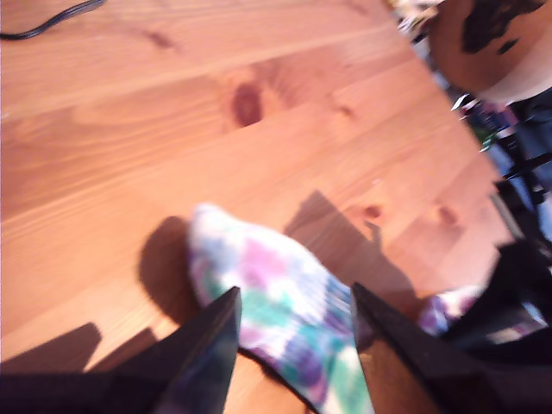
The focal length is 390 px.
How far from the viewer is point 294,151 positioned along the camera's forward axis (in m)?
0.307

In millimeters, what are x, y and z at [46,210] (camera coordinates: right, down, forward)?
(-117, -2, 192)

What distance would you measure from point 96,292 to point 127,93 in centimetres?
12.3

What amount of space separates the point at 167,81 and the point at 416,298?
252 mm

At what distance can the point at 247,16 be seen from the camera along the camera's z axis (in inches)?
13.15

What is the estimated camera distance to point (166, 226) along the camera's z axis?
22.4cm

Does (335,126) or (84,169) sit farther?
(335,126)

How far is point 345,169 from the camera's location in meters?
0.333

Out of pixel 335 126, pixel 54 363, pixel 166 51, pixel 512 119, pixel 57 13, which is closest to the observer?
pixel 54 363

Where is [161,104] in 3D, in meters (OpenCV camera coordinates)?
(-0.079, -0.071, 0.252)

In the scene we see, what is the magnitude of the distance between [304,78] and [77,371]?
0.280 m

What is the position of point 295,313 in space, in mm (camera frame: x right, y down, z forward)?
(5, 54, 210)

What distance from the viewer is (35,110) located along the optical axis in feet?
0.677

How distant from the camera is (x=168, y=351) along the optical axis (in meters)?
0.088

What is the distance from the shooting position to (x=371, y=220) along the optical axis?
1.074 feet

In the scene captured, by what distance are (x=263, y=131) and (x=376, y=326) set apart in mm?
218

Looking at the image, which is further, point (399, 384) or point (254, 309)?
point (254, 309)

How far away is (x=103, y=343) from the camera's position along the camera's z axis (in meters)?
0.185

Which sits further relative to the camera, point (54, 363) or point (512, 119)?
point (512, 119)

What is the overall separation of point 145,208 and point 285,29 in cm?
23.0

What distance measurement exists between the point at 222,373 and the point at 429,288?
26.9 centimetres

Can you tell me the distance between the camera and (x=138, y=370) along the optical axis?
0.079m

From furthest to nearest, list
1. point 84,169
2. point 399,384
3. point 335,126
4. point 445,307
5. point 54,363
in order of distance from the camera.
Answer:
1. point 335,126
2. point 445,307
3. point 84,169
4. point 54,363
5. point 399,384
